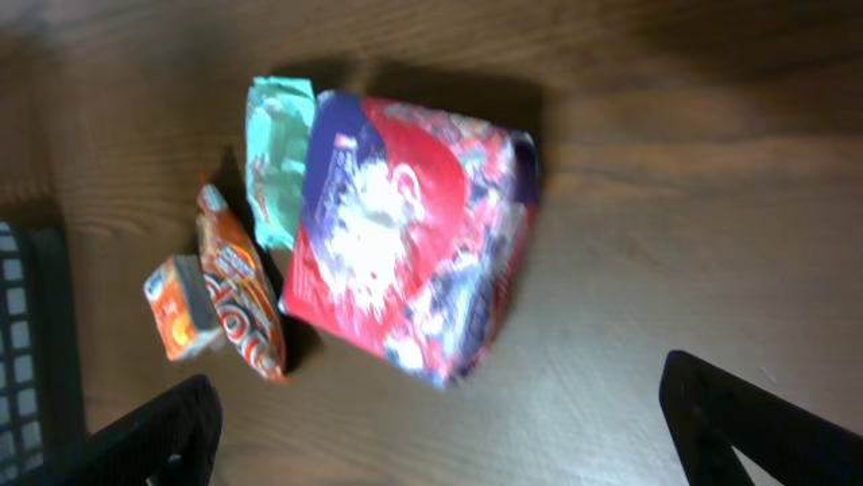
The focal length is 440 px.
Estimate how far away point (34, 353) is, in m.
0.468
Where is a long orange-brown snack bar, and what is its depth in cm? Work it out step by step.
Pixel: (237, 284)
Opposite edges: (201, 191), (274, 380)
Span in the image = √((274 - 201)² + (380 - 191)²) = 203 px
Actual span ≈ 14.9 cm
Depth = focal length × actual span / span in the image = 440 × 14.9 / 203 = 32.3 cm
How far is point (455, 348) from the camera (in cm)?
20.0
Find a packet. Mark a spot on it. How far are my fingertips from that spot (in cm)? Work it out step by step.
Where the fingertips would meet: pixel (426, 402), depth ≈ 9.5 cm
Packet: pixel (421, 189), depth ≈ 19.7 cm
Ahead = object depth - fingertip depth = 19.7 - 9.5 = 10.2 cm
Right of the fingertips ≈ -0.3 cm
Down from the fingertips ≈ -5.8 cm
Straight-line distance = √(ahead² + right² + down²) = √(10.2² + (-0.3)² + (-5.8)²) = 11.7 cm
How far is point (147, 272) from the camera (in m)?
0.421
